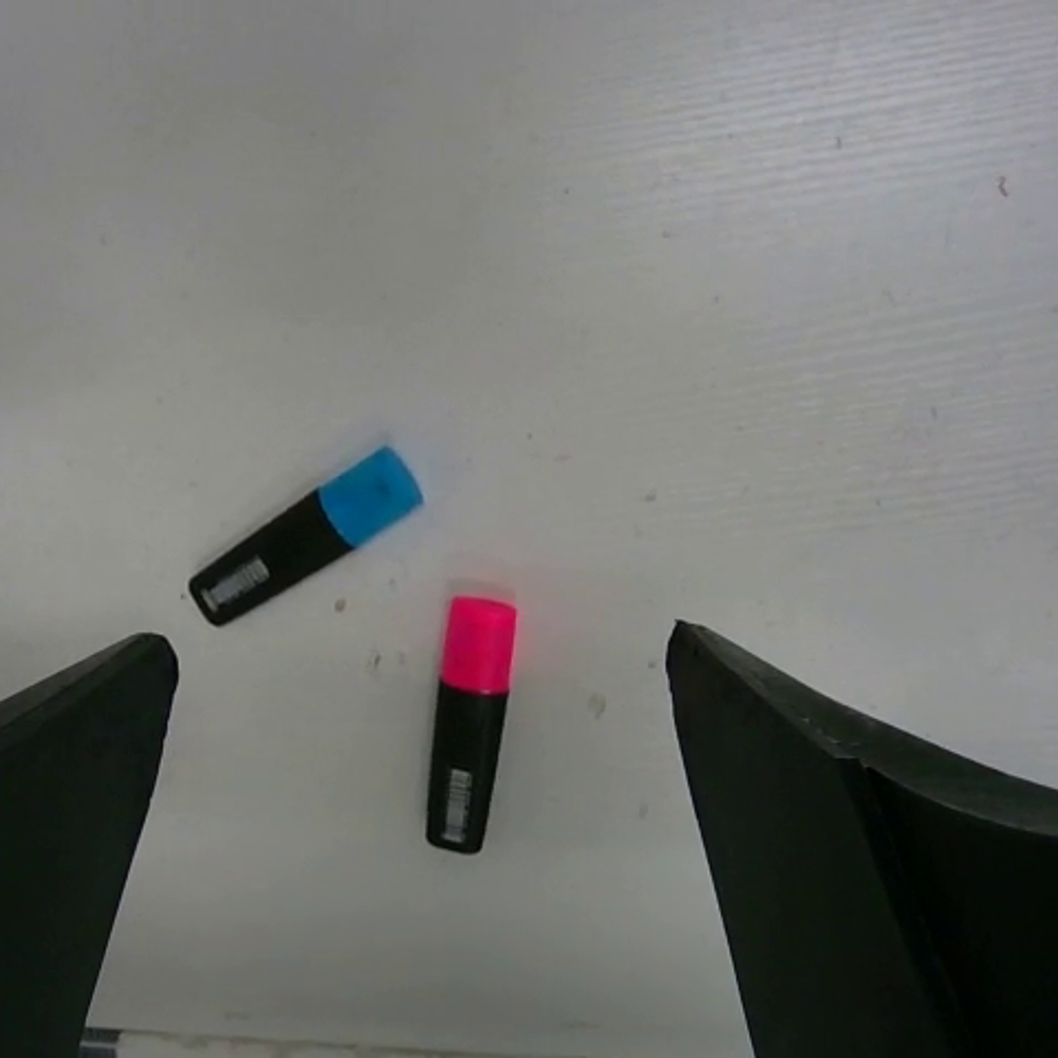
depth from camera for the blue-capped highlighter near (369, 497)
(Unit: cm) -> Roughly 32.4 cm
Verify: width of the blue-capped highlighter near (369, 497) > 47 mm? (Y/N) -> N
